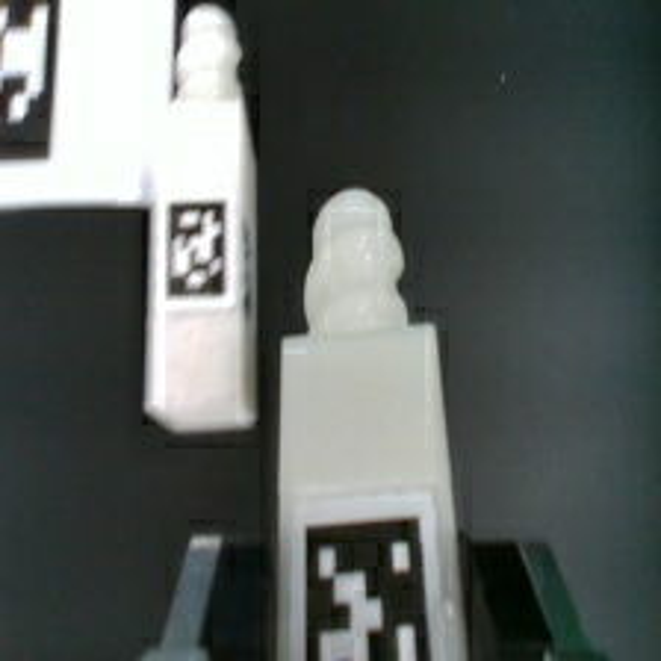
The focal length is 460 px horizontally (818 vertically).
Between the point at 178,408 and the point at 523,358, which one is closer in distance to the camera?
the point at 178,408

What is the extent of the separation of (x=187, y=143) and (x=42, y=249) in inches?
2.81

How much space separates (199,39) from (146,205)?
44 mm

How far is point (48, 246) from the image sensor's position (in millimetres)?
182

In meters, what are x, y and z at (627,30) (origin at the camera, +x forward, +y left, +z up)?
(0.196, -0.123, 0.070)

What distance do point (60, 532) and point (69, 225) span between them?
66 millimetres

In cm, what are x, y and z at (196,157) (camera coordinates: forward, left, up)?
(15.5, 4.6, 3.1)

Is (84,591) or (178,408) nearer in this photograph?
(178,408)

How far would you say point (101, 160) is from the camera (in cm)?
18.6

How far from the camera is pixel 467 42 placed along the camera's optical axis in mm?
195

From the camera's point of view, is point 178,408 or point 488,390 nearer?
point 178,408

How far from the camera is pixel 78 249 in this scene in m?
0.18

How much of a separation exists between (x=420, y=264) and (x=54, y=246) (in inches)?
5.61

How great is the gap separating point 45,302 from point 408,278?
13.9 centimetres

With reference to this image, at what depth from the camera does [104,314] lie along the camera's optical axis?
17.8cm

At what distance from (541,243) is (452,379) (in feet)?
0.16

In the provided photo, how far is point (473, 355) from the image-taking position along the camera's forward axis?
0.589 ft

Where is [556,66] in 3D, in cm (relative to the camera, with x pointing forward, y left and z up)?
(19.4, -9.1, 6.0)

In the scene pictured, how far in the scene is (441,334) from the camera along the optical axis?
180mm

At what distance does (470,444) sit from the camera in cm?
17.5

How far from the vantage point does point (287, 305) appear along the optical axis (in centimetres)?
18.0
